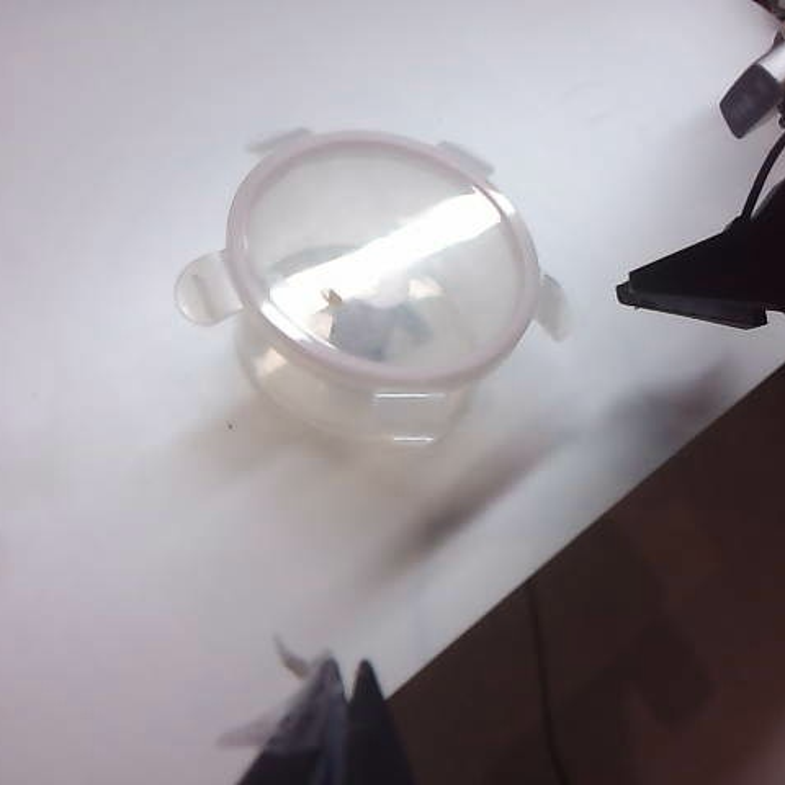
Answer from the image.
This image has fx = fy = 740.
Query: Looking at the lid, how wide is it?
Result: Just about 152 millimetres.
